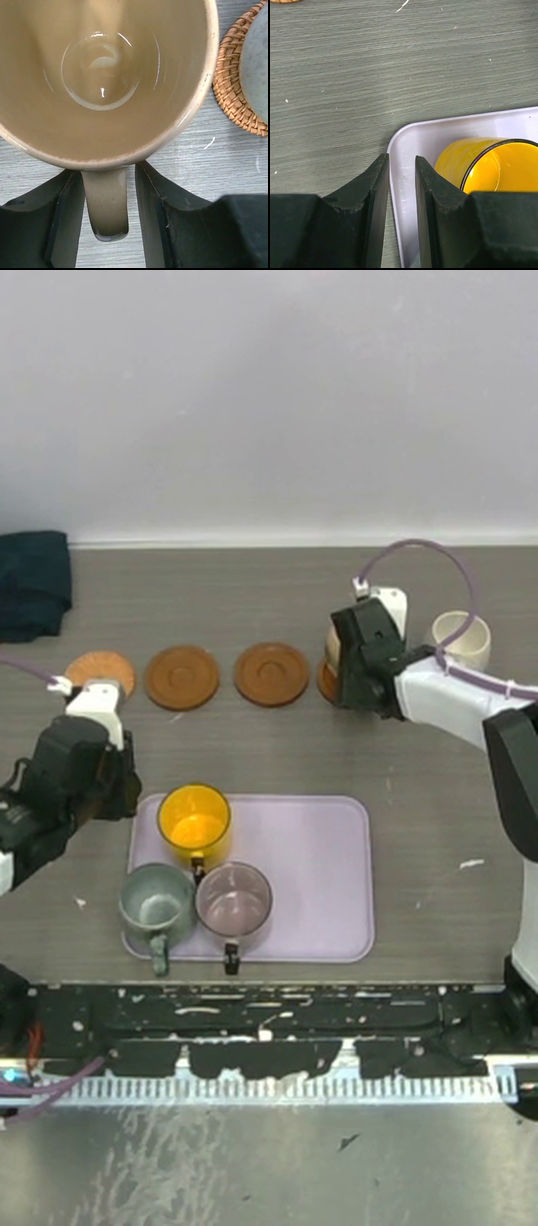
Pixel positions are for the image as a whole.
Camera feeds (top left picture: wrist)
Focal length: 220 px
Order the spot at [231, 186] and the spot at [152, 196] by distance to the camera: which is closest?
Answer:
It's the spot at [152, 196].
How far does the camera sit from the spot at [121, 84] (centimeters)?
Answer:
I'd estimate 15.4 centimeters.
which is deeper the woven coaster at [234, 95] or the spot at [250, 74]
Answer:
The woven coaster at [234, 95] is more distant.
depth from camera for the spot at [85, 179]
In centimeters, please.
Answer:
9.1 centimeters or so.
